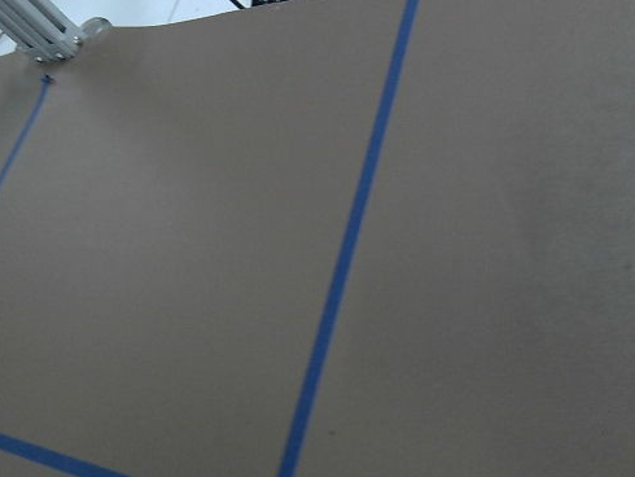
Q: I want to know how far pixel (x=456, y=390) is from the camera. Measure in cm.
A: 32.2 centimetres or so.
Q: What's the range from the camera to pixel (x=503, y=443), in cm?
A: 30.2 centimetres, roughly.
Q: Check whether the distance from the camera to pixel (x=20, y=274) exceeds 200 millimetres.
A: Yes
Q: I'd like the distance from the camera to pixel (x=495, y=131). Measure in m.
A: About 0.381 metres from the camera.
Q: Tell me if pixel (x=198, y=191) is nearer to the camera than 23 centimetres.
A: No
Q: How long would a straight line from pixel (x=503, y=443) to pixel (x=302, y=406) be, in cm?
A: Straight line: 11.2 centimetres.
